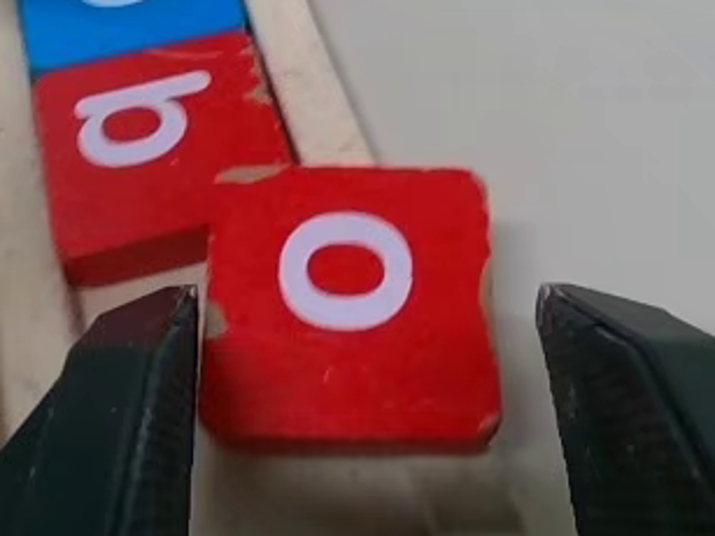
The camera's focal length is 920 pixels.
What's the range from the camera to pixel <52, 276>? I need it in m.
Pixel <52, 276> sits about 0.111 meters away.
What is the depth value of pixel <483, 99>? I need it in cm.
Close to 12.8 centimeters.
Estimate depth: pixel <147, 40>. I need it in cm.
12.4 centimeters.
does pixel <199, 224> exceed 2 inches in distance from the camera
Yes.
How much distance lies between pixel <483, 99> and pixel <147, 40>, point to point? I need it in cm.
They're about 4.7 centimeters apart.
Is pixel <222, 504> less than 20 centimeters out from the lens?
Yes.
